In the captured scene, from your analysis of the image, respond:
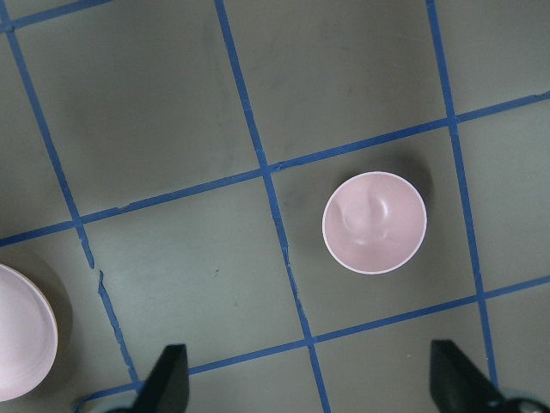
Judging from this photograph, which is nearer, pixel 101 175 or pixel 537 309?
pixel 101 175

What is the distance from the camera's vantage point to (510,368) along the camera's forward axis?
1.835 ft

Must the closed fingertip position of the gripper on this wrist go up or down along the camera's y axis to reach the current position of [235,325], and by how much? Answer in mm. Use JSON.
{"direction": "down", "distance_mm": 100}

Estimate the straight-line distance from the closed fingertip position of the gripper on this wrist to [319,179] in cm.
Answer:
35.6

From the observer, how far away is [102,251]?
511 millimetres

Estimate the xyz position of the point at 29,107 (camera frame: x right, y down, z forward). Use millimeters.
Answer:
(-293, -120, 473)

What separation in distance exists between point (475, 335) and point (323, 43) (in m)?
0.436

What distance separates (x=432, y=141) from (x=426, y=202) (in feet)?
0.253

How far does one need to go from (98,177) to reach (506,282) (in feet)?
1.795

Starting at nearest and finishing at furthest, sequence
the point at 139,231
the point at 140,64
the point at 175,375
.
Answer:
the point at 175,375, the point at 140,64, the point at 139,231

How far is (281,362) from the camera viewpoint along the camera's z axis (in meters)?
0.548

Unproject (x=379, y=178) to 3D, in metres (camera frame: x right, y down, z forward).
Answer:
(0.123, -0.035, 0.474)

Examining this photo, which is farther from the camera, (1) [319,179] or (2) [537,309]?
(2) [537,309]

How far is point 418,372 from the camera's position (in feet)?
1.826

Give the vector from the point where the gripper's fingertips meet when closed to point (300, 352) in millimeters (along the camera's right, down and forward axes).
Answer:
(21, 140, 385)

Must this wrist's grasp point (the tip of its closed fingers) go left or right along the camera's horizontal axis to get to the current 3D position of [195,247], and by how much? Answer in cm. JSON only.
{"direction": "left", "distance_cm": 11.6}

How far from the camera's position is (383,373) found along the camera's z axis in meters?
0.555

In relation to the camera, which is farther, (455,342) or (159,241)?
(455,342)

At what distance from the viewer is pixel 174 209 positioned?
502mm

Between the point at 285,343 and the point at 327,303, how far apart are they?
81 millimetres

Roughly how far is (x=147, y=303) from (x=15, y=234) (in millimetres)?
186

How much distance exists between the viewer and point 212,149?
489 millimetres

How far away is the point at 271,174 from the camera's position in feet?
1.632

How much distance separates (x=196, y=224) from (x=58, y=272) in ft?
0.627

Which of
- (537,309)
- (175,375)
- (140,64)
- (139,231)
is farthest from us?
(537,309)

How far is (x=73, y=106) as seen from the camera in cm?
47.5

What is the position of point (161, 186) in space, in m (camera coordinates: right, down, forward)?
(-0.142, -0.027, 0.496)
